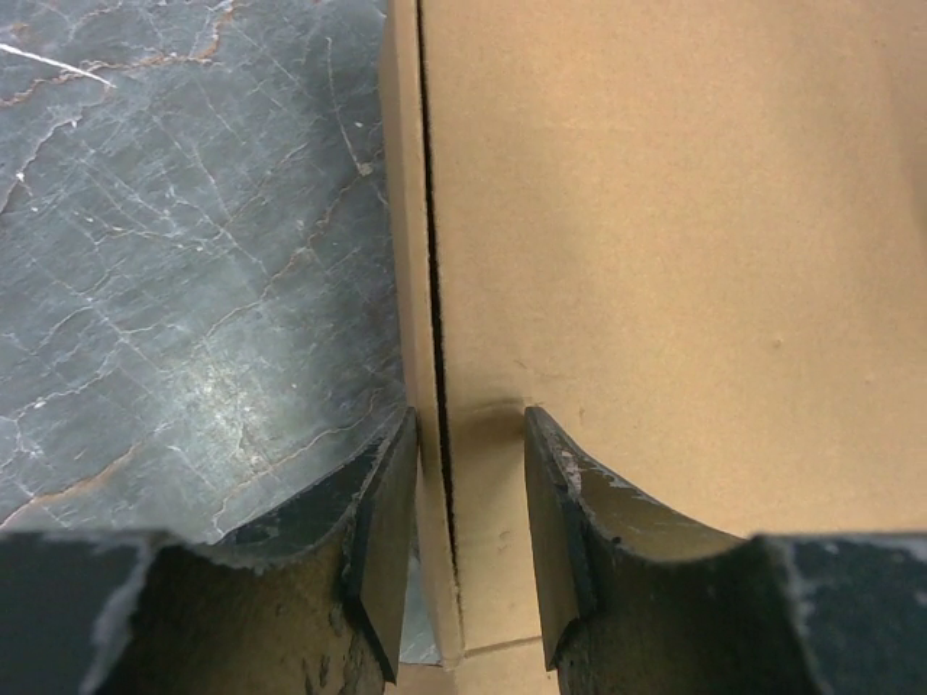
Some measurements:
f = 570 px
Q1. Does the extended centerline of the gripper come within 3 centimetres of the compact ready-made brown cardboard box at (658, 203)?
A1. no

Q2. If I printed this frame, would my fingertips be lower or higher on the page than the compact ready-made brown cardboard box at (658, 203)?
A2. lower

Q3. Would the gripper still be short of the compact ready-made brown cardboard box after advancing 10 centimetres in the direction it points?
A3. no

